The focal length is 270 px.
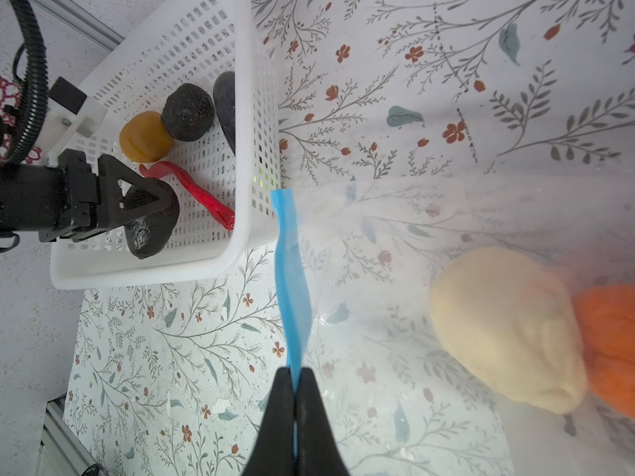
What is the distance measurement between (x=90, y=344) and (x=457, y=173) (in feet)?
2.026

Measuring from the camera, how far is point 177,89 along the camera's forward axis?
12.10 inches

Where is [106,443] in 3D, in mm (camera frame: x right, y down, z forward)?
(-335, 304, 401)

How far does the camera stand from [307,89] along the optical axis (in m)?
0.292

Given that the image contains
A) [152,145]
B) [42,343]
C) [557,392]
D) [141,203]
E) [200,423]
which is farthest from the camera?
[42,343]

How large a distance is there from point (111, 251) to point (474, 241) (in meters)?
0.463

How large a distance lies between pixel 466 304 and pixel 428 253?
0.062 meters

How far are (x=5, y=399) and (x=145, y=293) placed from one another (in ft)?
1.230

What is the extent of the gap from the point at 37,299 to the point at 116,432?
0.307 metres

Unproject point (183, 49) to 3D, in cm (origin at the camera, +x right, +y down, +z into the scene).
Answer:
(-15.3, -20.1, 28.5)

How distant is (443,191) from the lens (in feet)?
0.729

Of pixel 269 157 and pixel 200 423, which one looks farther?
pixel 200 423

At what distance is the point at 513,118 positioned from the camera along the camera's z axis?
206mm

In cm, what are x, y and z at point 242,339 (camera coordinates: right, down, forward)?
(-8.6, 10.8, 30.0)

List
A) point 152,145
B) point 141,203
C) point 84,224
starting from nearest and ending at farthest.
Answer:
point 84,224, point 141,203, point 152,145

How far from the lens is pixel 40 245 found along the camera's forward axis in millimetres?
476

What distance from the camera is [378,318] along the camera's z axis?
9.27 inches

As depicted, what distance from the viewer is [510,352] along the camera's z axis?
152 mm

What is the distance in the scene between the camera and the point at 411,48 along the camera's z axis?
0.802ft

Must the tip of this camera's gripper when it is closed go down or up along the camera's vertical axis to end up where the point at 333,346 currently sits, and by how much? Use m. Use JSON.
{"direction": "down", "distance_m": 0.046}

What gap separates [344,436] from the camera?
239 mm

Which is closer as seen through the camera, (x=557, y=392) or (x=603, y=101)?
(x=557, y=392)

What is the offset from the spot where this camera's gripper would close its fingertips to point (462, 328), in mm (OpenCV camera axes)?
(94, 2, 71)

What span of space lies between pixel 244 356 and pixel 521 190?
29.1cm

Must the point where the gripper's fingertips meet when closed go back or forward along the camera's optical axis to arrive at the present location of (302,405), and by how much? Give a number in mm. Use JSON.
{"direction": "back", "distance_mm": 21}

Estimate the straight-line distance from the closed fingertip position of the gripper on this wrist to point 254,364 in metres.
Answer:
0.219

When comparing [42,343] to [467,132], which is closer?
[467,132]
